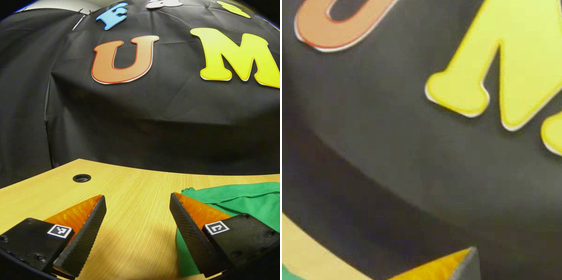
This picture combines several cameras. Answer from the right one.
<question>In terms of distance to the camera, which is greater: the spot at (457, 210) or the spot at (368, 177)?</question>
<answer>The spot at (368, 177).</answer>
<question>How much distance separates the camera from the spot at (560, 96)?</question>
<answer>36.0 cm.</answer>
<question>Could you work out the distance between the spot at (529, 97) and the spot at (364, 129)?</question>
<answer>28.0 cm.</answer>
<question>How far does the camera sit from the spot at (364, 129)?</question>
<answer>50.9 cm.</answer>
<question>What distance separates the spot at (541, 20) from the spot at (457, 210)?</question>
<answer>34.2 cm.</answer>
<question>Estimate depth: the spot at (531, 137).</question>
<answer>37.5 cm.</answer>
<question>How far into the scene is the spot at (541, 20), counting from the camera?</question>
<answer>39.1 cm.</answer>
